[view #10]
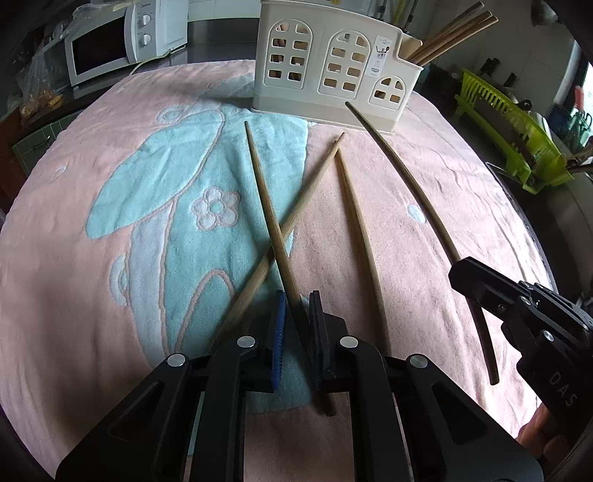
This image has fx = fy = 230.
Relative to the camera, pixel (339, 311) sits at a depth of 0.130 metres.
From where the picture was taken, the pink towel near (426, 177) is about 0.223 metres away.
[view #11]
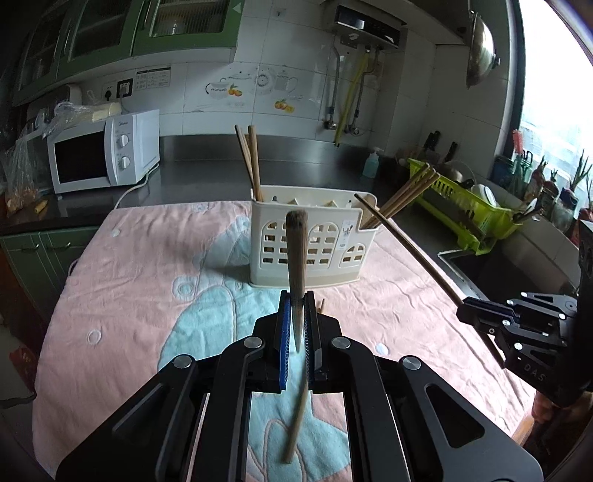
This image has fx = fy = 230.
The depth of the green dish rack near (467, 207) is 0.579 metres.
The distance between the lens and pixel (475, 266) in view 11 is 0.537 metres.
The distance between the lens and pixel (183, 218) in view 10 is 0.147 metres.
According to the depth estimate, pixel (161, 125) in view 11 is 0.808 metres from the camera.
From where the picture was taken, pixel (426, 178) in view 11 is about 0.259 metres away.
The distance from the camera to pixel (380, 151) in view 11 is 1.030 metres.
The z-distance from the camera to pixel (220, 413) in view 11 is 0.046 metres.
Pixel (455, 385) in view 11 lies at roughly 0.221 metres from the camera.
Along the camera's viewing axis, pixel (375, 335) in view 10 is 0.125 metres out.
